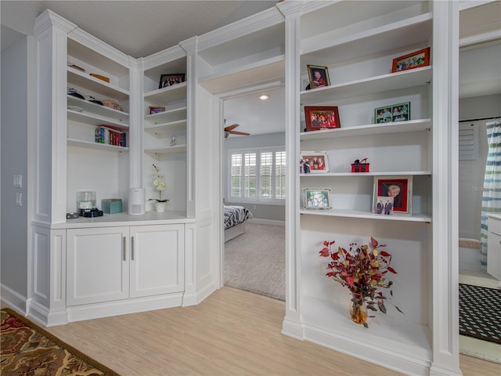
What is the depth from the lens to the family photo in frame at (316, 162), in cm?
175.0
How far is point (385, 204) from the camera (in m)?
1.559
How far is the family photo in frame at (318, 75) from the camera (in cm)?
170.5
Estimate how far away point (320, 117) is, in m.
1.773
